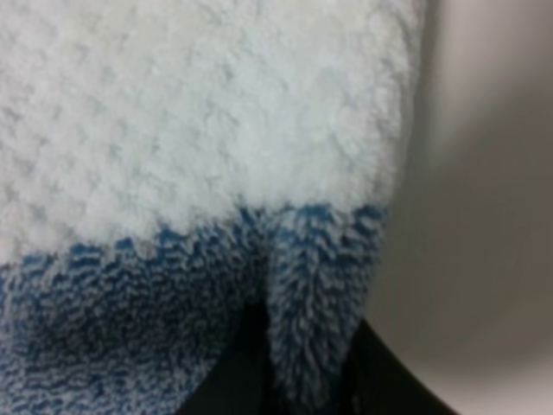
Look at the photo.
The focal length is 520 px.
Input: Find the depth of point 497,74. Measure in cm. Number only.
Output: 11.1
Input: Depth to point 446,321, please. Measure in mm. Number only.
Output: 124
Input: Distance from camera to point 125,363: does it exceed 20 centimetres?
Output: no
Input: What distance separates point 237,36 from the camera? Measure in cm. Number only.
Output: 10.6
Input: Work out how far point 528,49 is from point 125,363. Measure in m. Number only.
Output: 0.108
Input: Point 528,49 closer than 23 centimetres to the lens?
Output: yes
